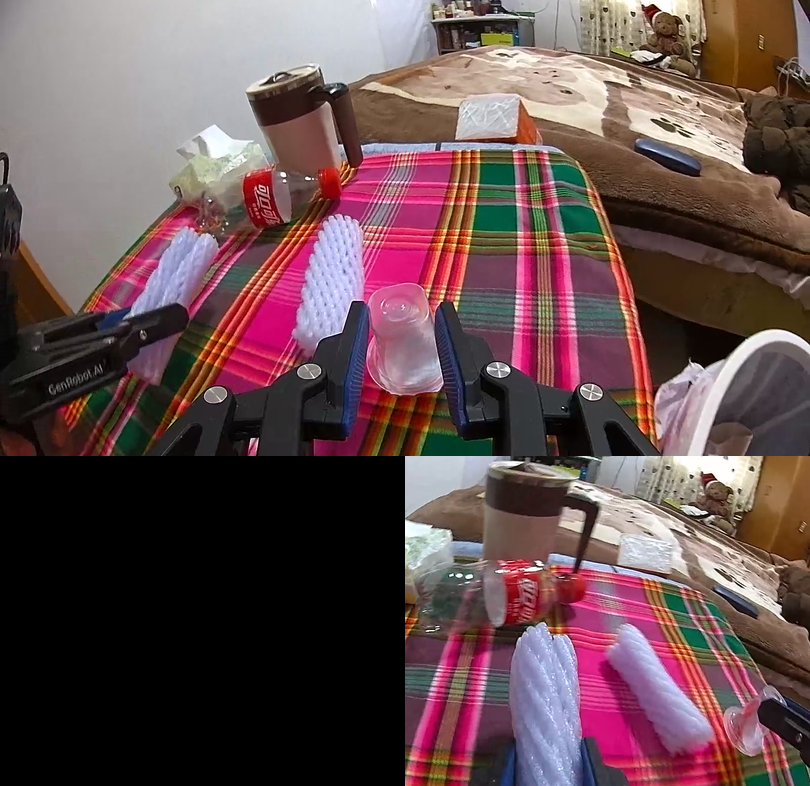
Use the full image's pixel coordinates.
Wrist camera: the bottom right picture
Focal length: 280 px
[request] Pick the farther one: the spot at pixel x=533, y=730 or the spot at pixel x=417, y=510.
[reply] spot at pixel x=417, y=510
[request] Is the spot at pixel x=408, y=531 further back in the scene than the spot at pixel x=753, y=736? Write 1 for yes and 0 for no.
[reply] 1
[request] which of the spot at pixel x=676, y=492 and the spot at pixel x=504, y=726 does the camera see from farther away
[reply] spot at pixel x=676, y=492
